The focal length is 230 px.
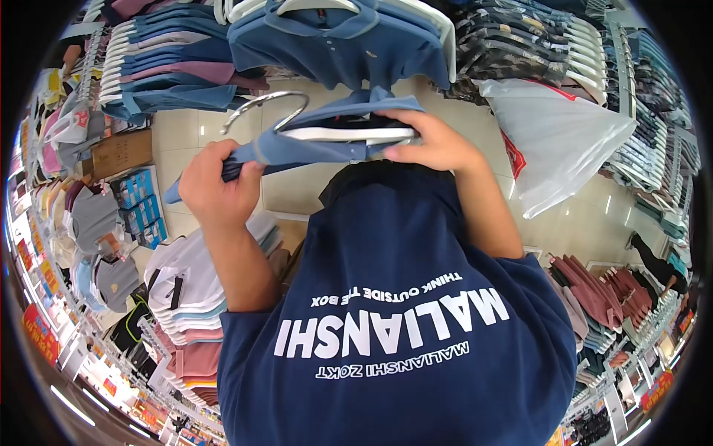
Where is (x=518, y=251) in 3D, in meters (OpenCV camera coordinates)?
(0.266, 0.040, 0.312)

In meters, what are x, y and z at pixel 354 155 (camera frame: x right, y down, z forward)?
(-0.003, -0.081, 0.253)

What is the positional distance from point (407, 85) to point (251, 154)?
1.228 meters

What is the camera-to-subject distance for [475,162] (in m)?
0.282

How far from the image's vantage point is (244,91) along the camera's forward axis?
81.2 centimetres

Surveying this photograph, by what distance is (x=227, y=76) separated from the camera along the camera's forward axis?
48.3 centimetres

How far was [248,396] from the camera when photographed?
0.546ft

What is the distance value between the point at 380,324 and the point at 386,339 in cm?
1.7

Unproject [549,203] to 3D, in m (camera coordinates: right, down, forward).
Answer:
(0.417, -0.051, 0.369)

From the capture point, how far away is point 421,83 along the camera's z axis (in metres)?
1.079

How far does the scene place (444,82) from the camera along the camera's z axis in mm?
476

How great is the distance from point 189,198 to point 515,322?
0.335m

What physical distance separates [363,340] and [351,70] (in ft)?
2.561

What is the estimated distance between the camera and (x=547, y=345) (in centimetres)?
14.4

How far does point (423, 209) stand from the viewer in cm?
34.6

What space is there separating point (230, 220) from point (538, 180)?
1.850 feet

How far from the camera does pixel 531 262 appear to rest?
294 millimetres
